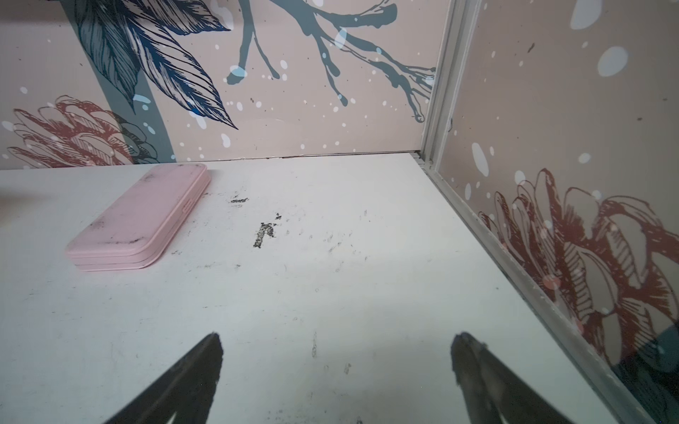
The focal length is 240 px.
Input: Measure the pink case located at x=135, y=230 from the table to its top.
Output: 3.1 centimetres
